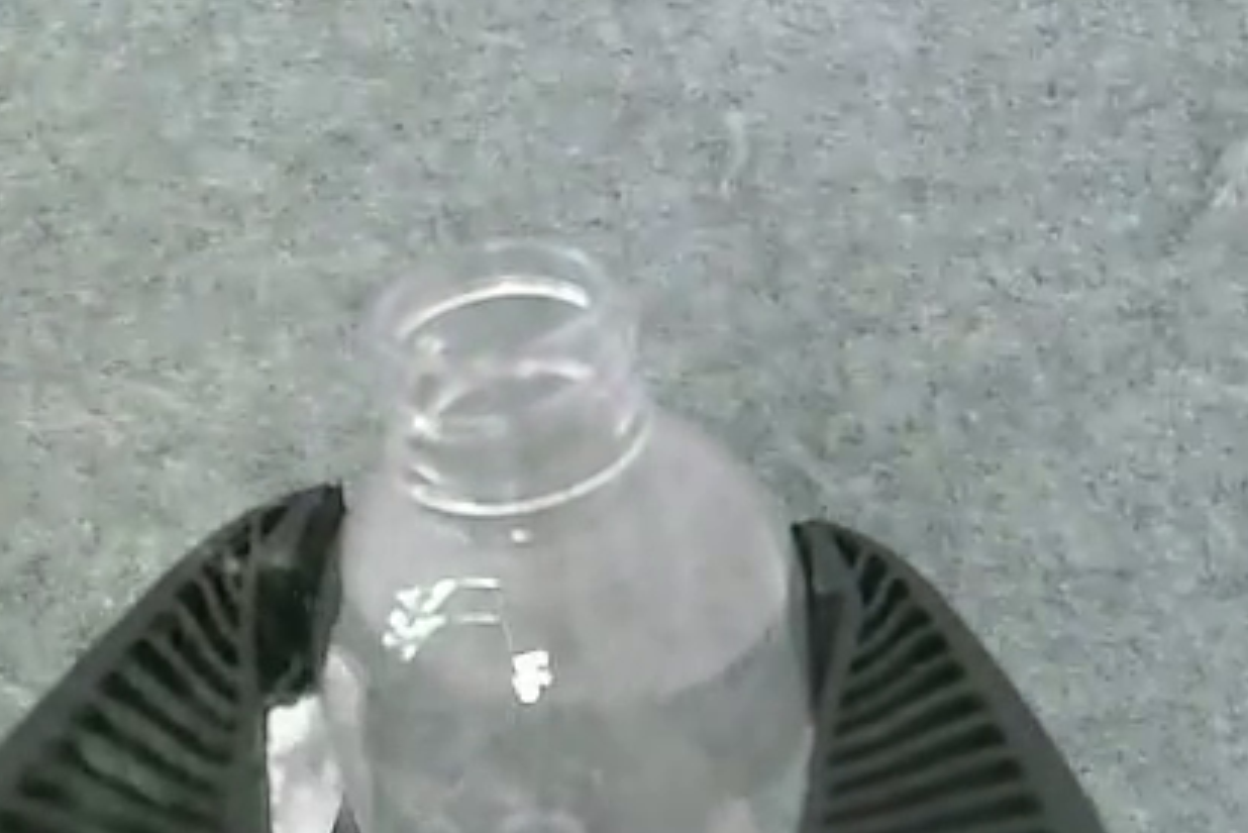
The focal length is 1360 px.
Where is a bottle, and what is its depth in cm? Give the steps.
Location: (570, 689)
Endpoints: (334, 640), (804, 640)
Span in the image = 804 - 334 = 470 px
True span ≈ 4.3 cm
Distance from the camera = focal length · true span / span in the image = 1360 · 4.3 / 470 = 12.4 cm
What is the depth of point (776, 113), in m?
0.382
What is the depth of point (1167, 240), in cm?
36.6
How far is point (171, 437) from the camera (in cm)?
31.3
